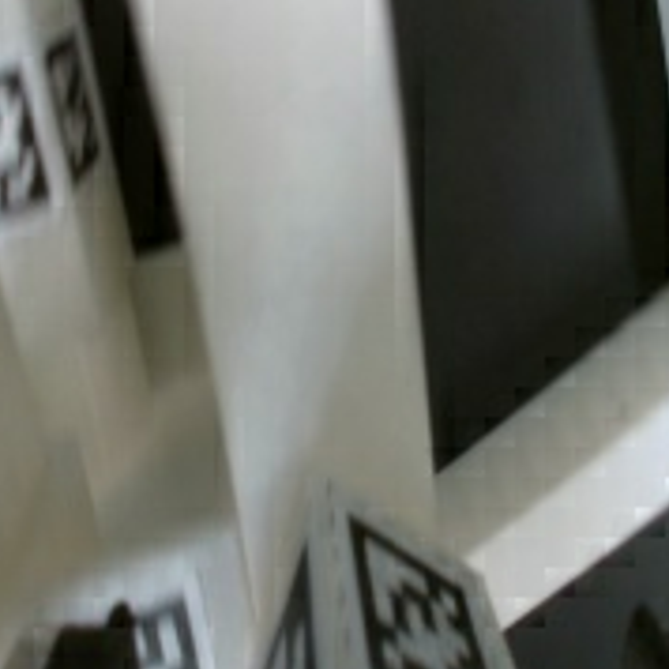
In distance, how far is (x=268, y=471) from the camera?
0.09 m

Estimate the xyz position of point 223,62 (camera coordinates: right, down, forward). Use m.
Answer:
(-0.014, -0.019, 0.076)

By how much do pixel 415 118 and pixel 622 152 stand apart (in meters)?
0.07

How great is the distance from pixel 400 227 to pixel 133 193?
11.9 cm

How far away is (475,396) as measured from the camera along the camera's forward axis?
0.661 feet

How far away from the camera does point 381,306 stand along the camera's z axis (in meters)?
0.08

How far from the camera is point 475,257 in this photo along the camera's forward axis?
0.627 feet

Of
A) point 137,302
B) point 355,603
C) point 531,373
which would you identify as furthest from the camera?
point 531,373

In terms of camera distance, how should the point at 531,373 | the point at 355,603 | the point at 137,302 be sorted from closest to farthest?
the point at 355,603, the point at 137,302, the point at 531,373

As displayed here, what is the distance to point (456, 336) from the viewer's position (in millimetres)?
196

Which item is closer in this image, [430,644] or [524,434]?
[430,644]

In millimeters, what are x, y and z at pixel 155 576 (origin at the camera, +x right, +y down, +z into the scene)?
(-28, 21, 94)

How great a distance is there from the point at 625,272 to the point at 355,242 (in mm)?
148

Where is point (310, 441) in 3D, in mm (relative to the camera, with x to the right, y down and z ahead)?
(-4, 9, 88)

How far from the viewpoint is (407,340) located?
0.09 metres

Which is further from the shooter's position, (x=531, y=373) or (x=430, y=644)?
(x=531, y=373)

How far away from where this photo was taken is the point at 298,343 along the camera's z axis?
0.278 feet

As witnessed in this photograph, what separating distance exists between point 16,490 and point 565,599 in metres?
0.19

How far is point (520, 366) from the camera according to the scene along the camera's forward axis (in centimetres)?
20.0

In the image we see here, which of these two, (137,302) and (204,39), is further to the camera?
(137,302)

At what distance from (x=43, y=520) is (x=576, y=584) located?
7.34 inches

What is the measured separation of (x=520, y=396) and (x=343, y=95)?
0.14m

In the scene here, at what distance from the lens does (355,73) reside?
0.254ft
